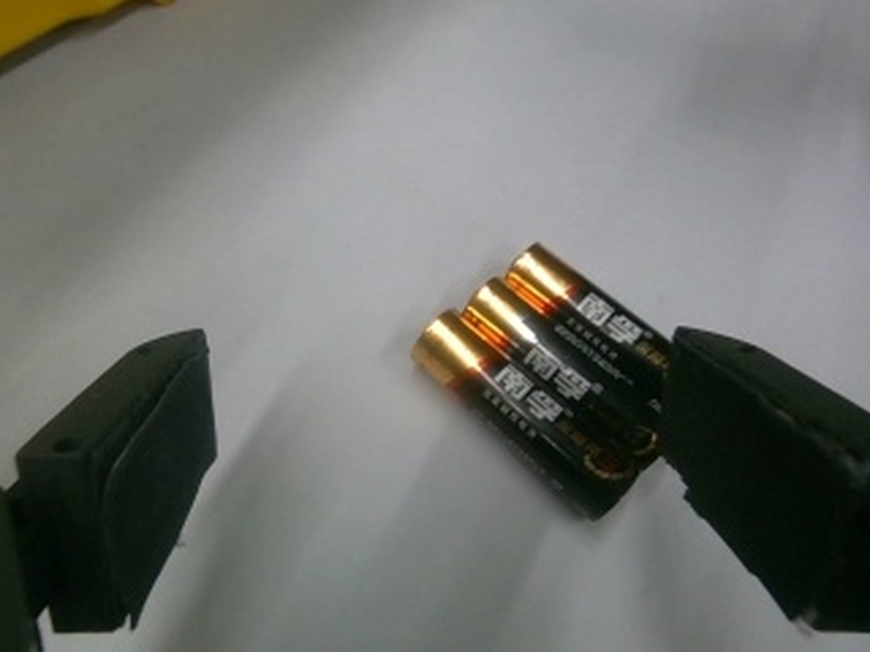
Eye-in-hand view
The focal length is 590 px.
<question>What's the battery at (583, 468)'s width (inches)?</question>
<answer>Roughly 0.5 inches</answer>
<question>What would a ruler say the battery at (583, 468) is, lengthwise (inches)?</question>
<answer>Roughly 2.0 inches</answer>
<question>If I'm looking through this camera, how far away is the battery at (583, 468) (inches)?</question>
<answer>Roughly 4.4 inches</answer>
